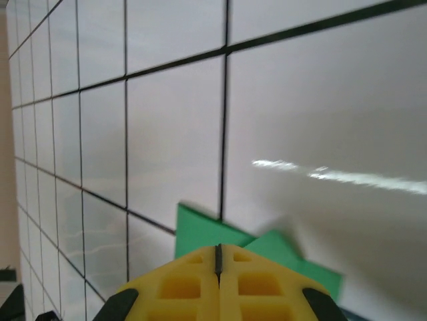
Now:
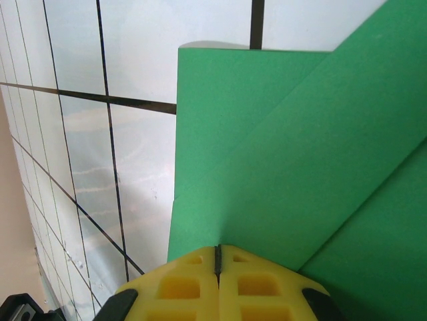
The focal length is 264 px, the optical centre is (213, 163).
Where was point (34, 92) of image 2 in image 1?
[55, 179]
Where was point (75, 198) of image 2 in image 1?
[84, 274]
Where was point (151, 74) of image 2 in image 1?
[161, 208]
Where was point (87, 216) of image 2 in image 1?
[95, 291]
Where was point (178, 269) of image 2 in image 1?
on the gripper
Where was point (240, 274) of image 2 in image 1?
on the gripper
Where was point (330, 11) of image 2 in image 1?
[252, 216]
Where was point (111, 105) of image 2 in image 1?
[129, 215]
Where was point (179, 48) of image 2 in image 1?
[180, 202]
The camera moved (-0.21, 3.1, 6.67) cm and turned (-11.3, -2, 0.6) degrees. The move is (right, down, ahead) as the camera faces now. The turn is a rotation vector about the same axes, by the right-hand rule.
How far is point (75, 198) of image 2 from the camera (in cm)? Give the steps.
In image 1: (84, 274)
Lens distortion: small
Corrected for the turn = (84, 274) rotated by (11.3, 2, -0.6) degrees = (103, 217)
Shift in x = 103 - 75 = 28 px
Pixels from centre = 103 - 213 = -110 px
Depth = (focal length * move right - pixels from centre * move ahead) / shift = (264 * (-0.21) - (-110) * 6.67) / 28 = (-55.44 - (-733.7)) / 28 = 678.26 / 28 = 24.2 cm
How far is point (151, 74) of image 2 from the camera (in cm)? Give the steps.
In image 1: (161, 208)
Lens distortion: small
Corrected for the turn = (161, 208) rotated by (11.3, 2, -0.6) degrees = (171, 156)
Shift in y = 156 - 74 = 82 px
Pixels from centre = 156 - 163 = -7 px
Depth = (focal length * move down - pixels from centre * move ahead) / shift = (264 * 3.1 - (-7) * 6.67) / 82 = (818.4 - (-46.69)) / 82 = 865.09 / 82 = 10.5 cm
